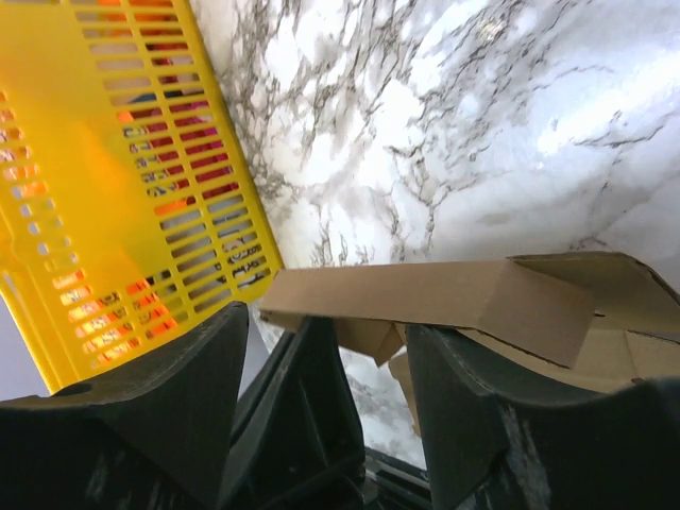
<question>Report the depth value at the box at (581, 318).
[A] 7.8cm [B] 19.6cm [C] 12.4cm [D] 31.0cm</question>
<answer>[C] 12.4cm</answer>
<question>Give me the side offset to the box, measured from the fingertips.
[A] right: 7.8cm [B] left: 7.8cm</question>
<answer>[A] right: 7.8cm</answer>
